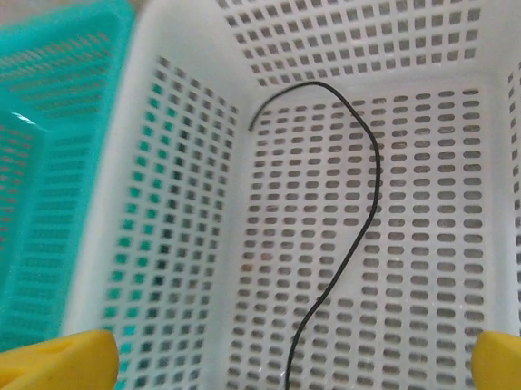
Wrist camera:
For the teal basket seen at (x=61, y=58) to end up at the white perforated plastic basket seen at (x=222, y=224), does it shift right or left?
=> Right
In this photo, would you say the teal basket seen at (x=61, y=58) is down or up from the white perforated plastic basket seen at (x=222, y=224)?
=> Up
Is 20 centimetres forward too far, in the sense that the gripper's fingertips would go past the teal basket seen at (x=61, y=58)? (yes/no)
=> No
